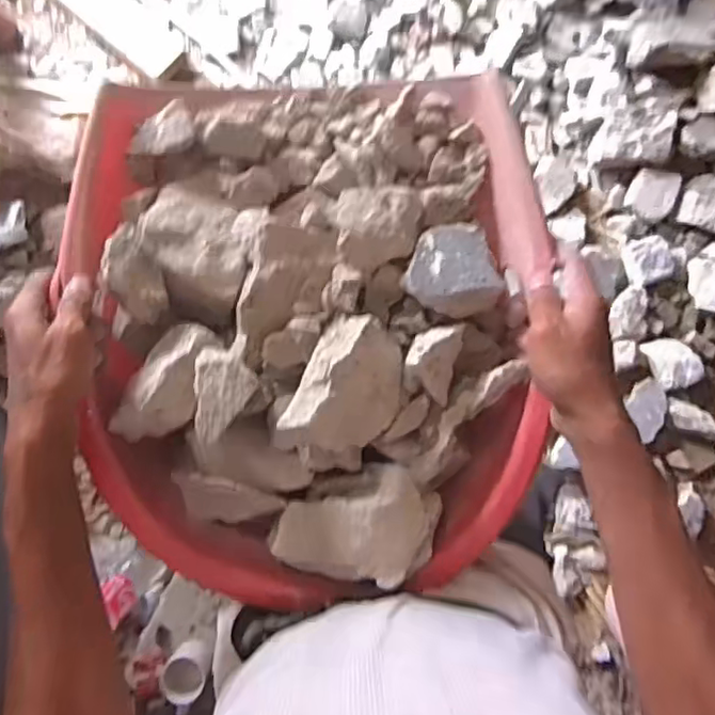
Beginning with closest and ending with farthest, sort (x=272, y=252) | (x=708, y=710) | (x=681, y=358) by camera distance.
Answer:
(x=708, y=710), (x=272, y=252), (x=681, y=358)

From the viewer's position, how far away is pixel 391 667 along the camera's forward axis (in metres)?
0.38

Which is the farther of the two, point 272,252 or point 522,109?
point 522,109

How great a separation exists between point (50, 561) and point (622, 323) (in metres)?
1.33

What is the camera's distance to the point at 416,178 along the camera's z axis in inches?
21.91

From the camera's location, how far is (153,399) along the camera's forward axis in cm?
48.2

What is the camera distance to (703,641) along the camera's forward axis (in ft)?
1.37

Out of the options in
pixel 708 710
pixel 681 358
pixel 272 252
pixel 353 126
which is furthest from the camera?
pixel 681 358

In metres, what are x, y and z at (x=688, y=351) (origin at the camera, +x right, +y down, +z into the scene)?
(0.710, -0.020, 1.450)

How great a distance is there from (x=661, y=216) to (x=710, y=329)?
279 millimetres

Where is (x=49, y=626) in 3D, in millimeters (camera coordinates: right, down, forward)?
(-190, 164, 398)

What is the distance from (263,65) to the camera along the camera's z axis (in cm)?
161.2

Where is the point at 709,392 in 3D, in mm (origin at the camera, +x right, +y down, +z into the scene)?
(784, 70, 1522)

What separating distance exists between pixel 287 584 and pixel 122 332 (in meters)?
0.25

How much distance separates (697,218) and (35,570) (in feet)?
5.00

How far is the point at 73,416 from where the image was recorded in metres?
0.44

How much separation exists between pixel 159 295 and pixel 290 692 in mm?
292

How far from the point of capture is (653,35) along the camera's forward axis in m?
1.52

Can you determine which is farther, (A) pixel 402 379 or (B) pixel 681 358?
(B) pixel 681 358

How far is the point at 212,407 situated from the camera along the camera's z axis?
458 mm

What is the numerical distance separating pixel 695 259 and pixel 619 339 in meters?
0.27

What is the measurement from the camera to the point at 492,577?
55.2 cm

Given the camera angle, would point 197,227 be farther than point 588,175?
No
